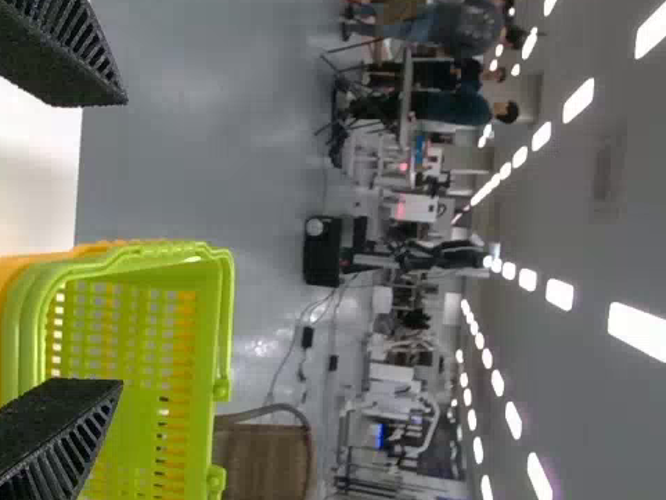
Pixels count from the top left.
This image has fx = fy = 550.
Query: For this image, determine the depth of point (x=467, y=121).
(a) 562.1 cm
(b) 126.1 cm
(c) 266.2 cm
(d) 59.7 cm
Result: a
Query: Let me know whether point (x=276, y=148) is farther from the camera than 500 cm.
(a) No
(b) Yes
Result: a
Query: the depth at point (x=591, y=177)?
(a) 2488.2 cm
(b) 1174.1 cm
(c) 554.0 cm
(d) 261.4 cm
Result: c
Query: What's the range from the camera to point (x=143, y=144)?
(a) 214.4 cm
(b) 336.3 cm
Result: a
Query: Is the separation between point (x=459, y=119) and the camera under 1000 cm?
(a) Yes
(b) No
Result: a
